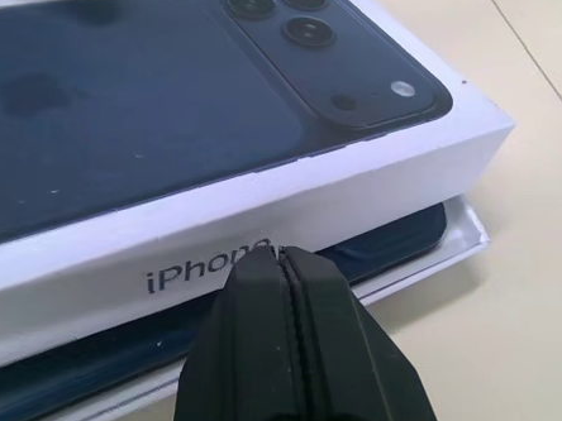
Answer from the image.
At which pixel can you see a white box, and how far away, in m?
465,226, 0.166 meters
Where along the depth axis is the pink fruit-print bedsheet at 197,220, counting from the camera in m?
Not in view
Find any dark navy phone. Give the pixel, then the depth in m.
25,397, 0.093 meters
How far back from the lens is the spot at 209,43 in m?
0.136
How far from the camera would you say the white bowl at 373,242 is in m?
No white bowl in this image
